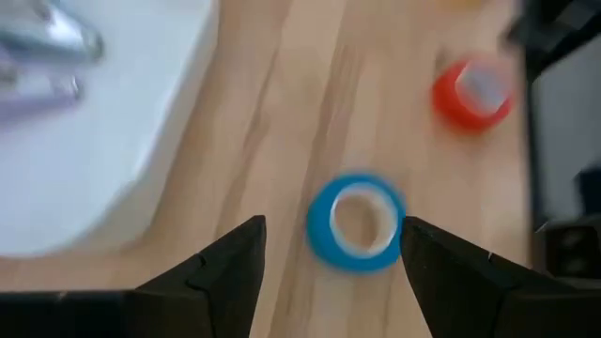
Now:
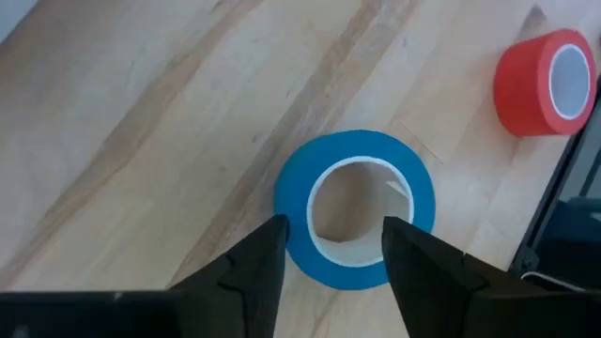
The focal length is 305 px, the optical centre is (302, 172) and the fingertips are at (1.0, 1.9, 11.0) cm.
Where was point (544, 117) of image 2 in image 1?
[478, 115]
